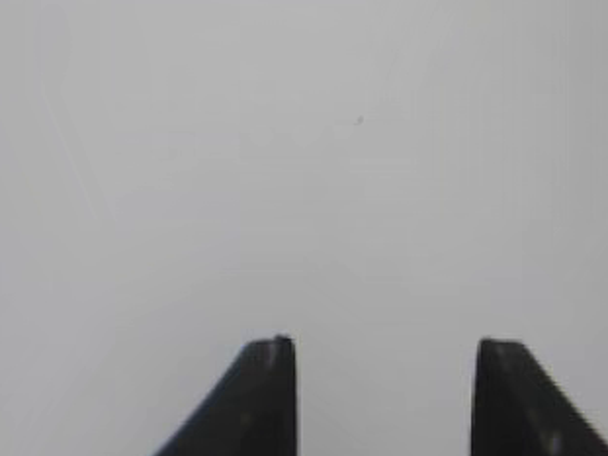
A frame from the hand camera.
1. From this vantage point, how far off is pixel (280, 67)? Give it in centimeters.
about 49.4 cm
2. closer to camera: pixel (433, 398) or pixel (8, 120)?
pixel (433, 398)
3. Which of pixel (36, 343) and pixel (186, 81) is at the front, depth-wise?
pixel (36, 343)
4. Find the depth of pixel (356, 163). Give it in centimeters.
about 45.5 cm
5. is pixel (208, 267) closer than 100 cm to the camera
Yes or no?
yes
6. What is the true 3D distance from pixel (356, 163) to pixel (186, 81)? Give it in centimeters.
about 10.1 cm
